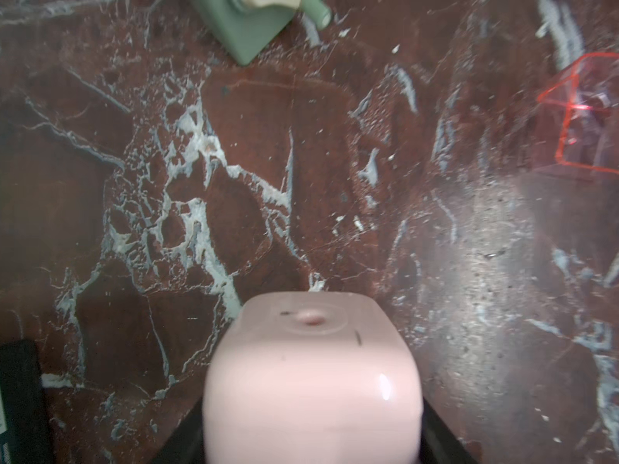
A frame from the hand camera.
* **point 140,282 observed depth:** 20.7 cm
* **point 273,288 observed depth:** 19.7 cm
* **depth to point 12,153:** 22.0 cm
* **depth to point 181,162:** 20.6 cm
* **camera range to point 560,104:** 18.0 cm
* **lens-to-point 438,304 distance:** 18.6 cm
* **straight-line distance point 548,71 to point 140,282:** 33.5 cm
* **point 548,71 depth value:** 18.1 cm
